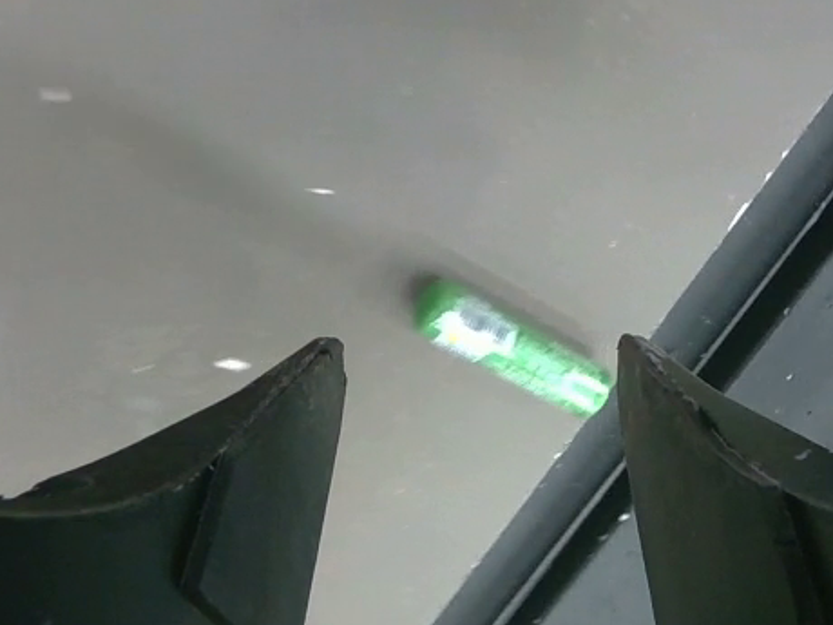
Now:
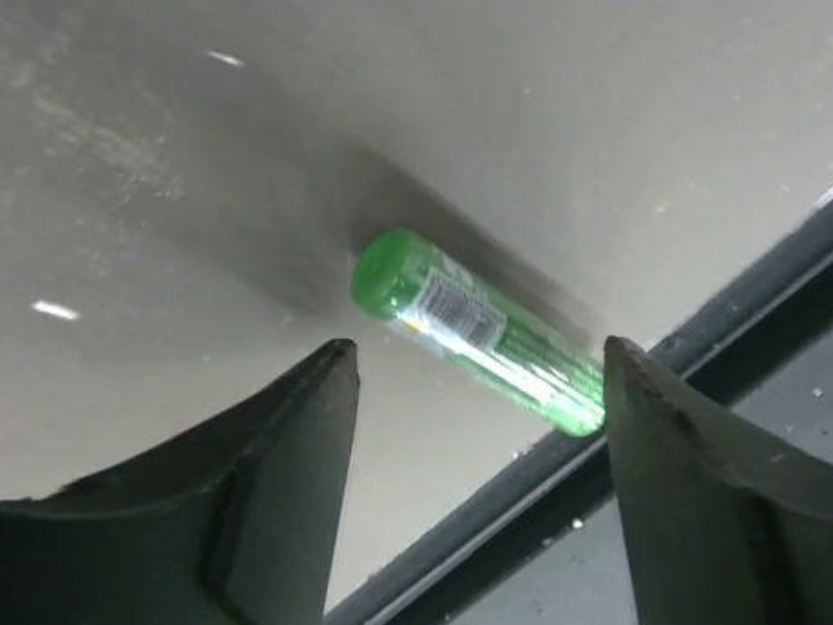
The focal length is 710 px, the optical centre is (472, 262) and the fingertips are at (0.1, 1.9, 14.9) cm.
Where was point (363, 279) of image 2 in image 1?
[418, 317]
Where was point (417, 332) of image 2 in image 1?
[454, 344]
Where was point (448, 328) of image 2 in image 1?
[474, 339]
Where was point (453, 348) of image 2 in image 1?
[480, 354]
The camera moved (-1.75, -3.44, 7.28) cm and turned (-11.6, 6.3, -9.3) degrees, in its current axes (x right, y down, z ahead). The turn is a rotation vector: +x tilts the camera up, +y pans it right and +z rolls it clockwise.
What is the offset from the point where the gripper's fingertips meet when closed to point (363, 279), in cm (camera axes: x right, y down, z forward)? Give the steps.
Match in image 1: (418, 317)
Lens distortion: small
Without the rotation = (418, 317) rotated by (11.6, -6.3, 9.3) degrees = (341, 157)
Shift in y = 157 - 279 = -122 px
Pixels from centre = 157 - 262 = -105 px
Depth = (focal length · move down - pixels from centre · move ahead) / shift = (710 · (-3.44) - (-105) · 7.28) / (-122) = (-2442.4 - (-764.4)) / (-122) = -1678 / (-122) = 13.8 cm
Right of the camera = (x - centre x) · depth / focal length = (363 - 472) · 13.8 / 710 = -2.1 cm
Down from the camera = (y - centre y) · depth / focal length = (279 - 262) · 13.8 / 710 = 0.3 cm
From the fingertips = (right, down, depth) - fingertips = (-2.1, 0.3, 13.8) - (0.1, 1.9, 14.9) = (-2.2, -1.6, -1.1) cm
Between the fingers? no
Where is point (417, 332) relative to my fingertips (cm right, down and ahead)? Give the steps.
Match in image 1: (454, 344)
Lens distortion: small
Without the rotation = (454, 344) rotated by (11.6, -6.3, 9.3) degrees = (374, 190)
Shift in y = 190 - 332 = -142 px
Pixels from centre = 190 - 262 = -72 px
Depth = (focal length · move down - pixels from centre · move ahead) / shift = (710 · (-3.44) - (-72) · 7.28) / (-142) = (-2442.4 - (-524.16)) / (-142) = -1918.24 / (-142) = 13.5 cm
Right of the camera = (x - centre x) · depth / focal length = (417 - 472) · 13.5 / 710 = -1.0 cm
Down from the camera = (y - centre y) · depth / focal length = (332 - 262) · 13.5 / 710 = 1.3 cm
From the fingertips = (right, down, depth) - fingertips = (-1.0, 1.3, 13.5) - (0.1, 1.9, 14.9) = (-1.1, -0.6, -1.4) cm
Between the fingers? maybe
